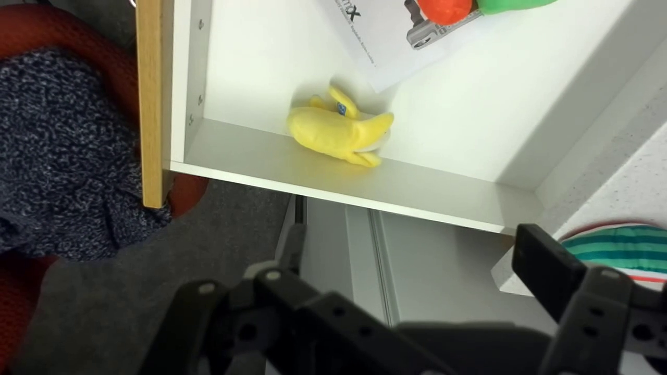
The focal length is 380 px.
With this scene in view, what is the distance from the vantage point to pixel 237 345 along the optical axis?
11.3cm

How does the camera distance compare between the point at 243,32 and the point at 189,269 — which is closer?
the point at 243,32

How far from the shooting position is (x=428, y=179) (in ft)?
1.675

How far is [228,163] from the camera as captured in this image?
0.420m

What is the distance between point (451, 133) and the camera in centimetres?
49.5

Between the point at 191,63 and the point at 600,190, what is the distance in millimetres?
397

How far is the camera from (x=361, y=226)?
22.75 inches

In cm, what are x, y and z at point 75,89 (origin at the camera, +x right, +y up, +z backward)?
(-43.2, 16.4, -63.7)

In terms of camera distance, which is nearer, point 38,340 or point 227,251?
point 227,251

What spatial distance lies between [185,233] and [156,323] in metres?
0.762

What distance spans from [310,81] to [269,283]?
0.363 metres

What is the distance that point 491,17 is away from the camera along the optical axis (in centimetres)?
40.0

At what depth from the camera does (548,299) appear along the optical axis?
0.439 feet

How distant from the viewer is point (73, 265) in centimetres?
176.0

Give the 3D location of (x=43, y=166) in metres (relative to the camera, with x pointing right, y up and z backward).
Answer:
(-0.494, 0.036, -0.648)

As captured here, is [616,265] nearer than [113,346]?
Yes

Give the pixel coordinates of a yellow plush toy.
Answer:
[323,129]

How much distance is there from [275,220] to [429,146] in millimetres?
1186
